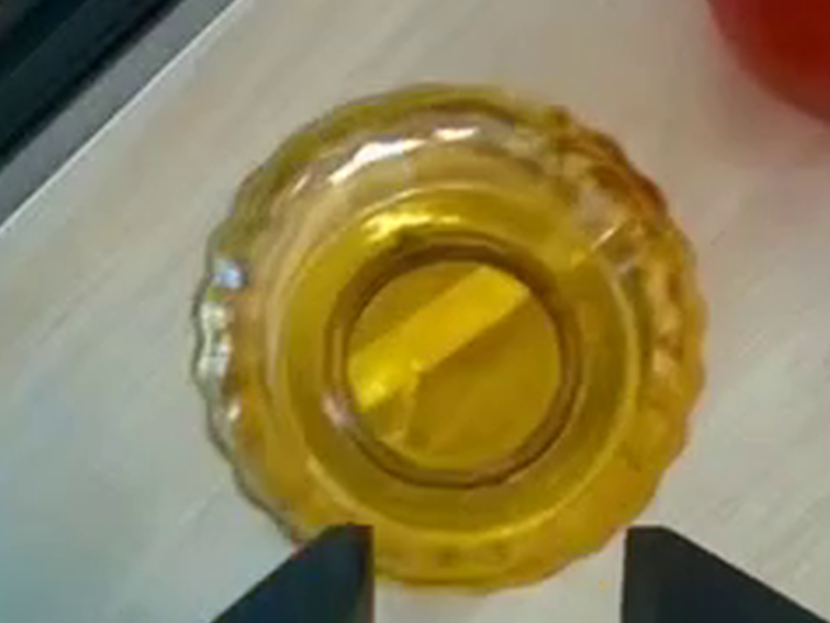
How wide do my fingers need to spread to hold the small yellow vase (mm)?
57 millimetres.
